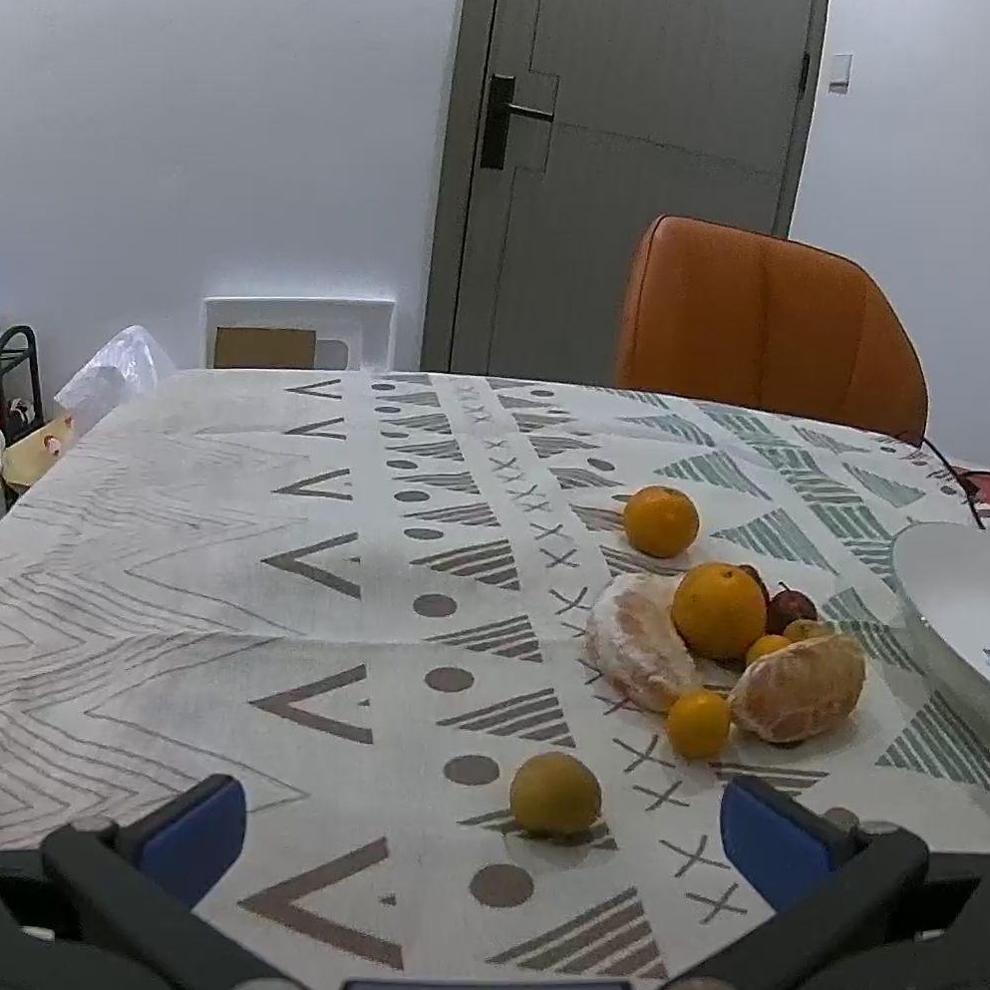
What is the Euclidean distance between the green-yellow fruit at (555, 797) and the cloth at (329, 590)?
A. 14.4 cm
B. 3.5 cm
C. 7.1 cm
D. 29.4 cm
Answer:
A. 14.4 cm
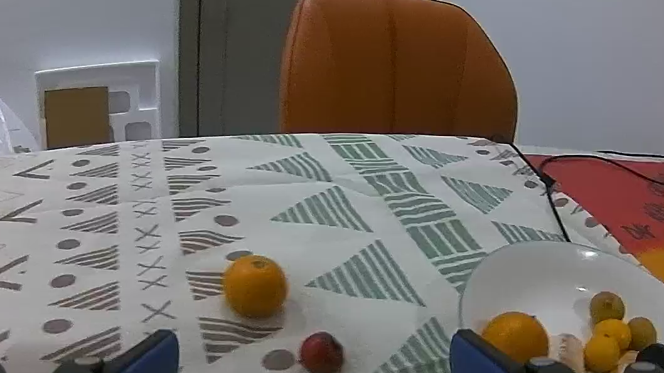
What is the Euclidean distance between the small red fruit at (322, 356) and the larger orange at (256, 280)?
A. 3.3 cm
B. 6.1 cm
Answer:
B. 6.1 cm
